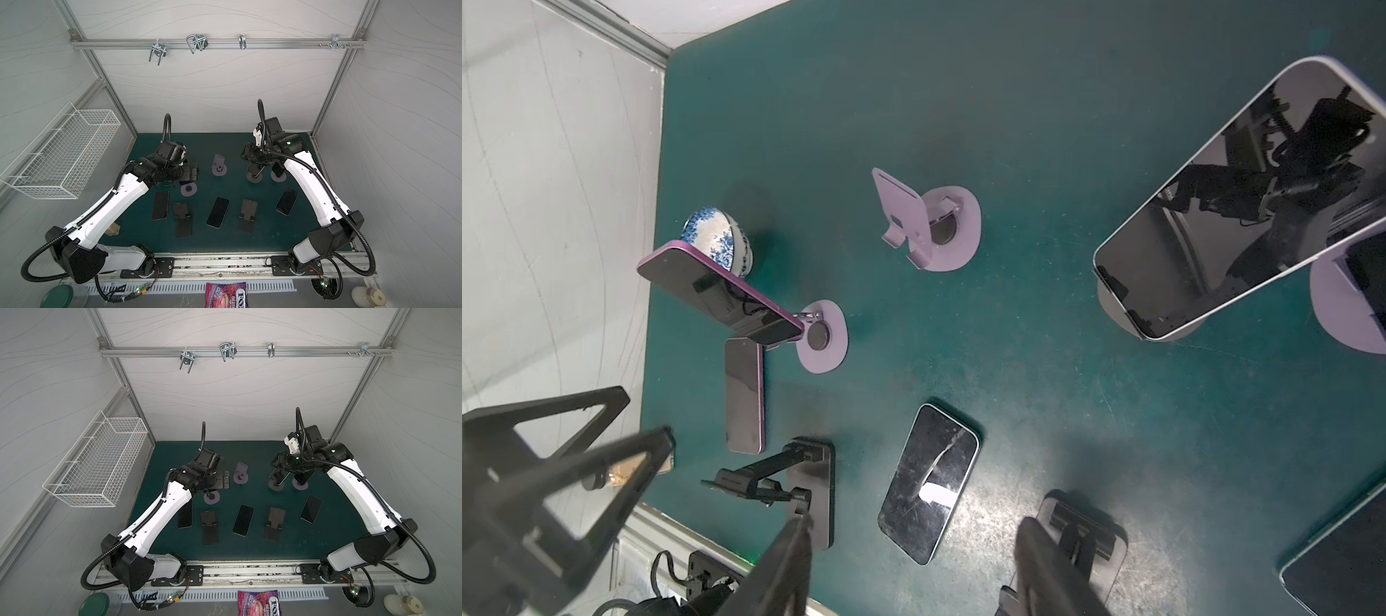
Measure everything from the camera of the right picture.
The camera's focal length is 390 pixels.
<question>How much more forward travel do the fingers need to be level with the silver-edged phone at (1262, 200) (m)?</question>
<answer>0.142 m</answer>
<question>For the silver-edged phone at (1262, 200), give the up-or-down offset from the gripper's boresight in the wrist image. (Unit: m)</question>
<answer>0.051 m up</answer>
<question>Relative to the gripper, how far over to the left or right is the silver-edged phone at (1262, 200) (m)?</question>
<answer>0.180 m to the right</answer>
